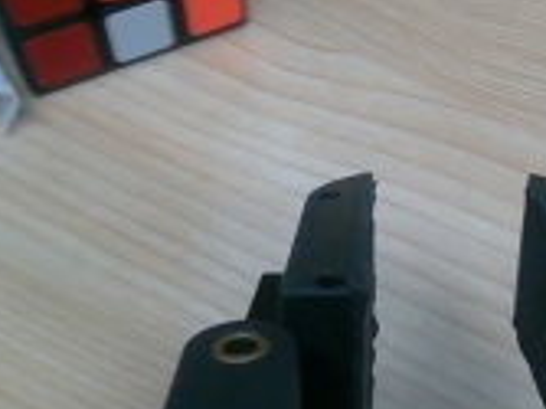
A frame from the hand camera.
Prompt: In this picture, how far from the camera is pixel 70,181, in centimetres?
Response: ~16.1 centimeters

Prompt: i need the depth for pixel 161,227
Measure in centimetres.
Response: ~15.3 centimeters

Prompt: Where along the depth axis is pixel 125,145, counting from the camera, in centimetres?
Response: ~16.6 centimeters

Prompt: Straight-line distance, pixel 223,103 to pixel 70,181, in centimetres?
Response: ~3.9 centimeters

